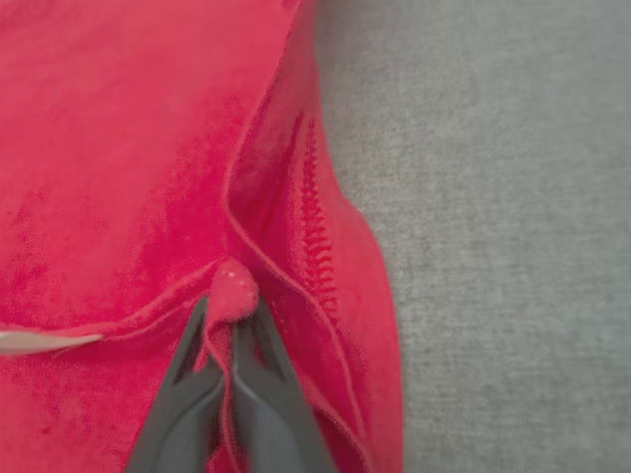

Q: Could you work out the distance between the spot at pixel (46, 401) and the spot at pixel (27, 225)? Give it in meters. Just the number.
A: 0.055
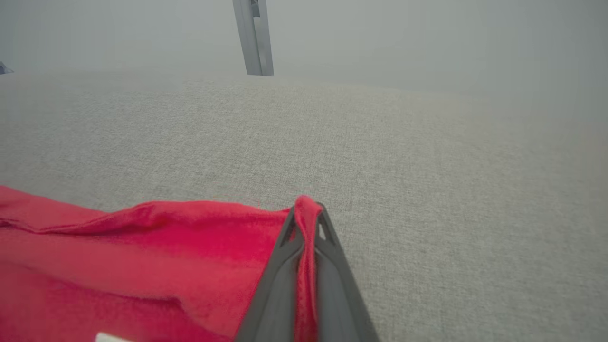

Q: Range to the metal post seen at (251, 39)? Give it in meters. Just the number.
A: 0.552
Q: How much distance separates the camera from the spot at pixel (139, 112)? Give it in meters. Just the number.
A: 0.235
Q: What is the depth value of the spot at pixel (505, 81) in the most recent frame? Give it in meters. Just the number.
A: 0.466
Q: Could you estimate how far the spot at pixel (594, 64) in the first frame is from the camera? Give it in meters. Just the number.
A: 0.122
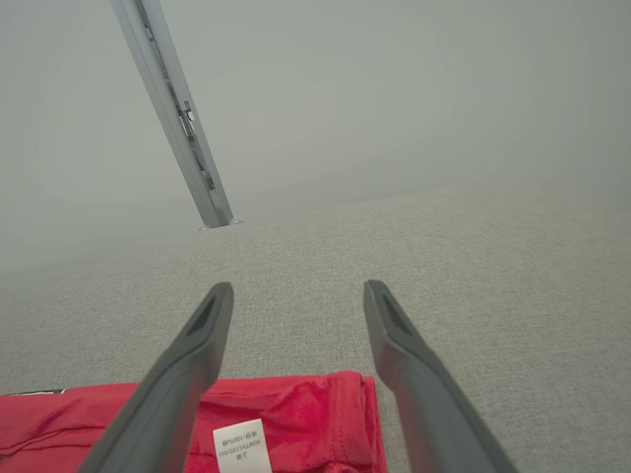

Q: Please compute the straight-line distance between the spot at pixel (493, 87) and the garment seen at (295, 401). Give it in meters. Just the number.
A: 0.657
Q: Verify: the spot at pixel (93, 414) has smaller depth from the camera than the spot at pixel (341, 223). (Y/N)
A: Y
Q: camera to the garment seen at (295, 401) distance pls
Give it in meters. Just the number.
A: 0.174
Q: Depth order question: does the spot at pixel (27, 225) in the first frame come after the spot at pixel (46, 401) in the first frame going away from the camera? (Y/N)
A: Y
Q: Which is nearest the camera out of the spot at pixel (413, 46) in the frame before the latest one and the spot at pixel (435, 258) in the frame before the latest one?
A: spot at pixel (435, 258) in the frame before the latest one
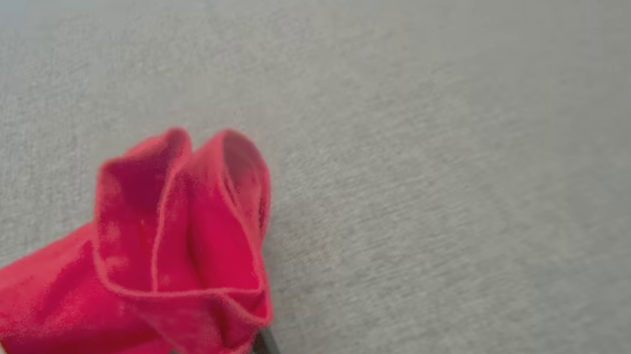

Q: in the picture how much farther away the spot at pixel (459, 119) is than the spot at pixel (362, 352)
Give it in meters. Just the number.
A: 0.053
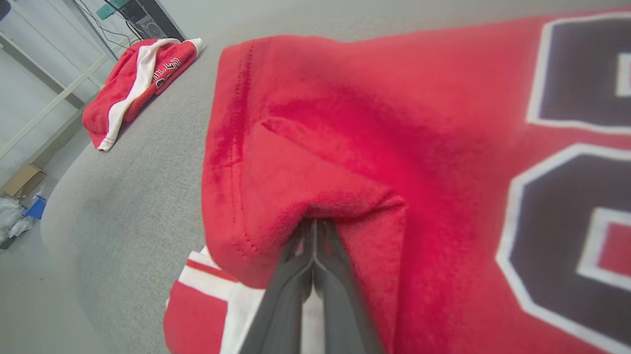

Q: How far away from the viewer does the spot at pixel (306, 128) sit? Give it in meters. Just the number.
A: 0.119
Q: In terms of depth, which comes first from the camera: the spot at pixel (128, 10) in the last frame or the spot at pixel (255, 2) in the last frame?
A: spot at pixel (255, 2) in the last frame
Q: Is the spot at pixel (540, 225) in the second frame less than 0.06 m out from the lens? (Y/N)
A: N
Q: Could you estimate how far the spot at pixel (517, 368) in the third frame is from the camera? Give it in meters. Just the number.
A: 0.201
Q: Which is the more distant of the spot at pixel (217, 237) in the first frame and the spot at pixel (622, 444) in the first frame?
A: spot at pixel (217, 237) in the first frame
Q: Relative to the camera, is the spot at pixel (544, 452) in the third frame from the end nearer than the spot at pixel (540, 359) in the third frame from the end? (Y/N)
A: Y
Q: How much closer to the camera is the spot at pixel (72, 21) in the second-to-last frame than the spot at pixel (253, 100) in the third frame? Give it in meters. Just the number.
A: 0.374
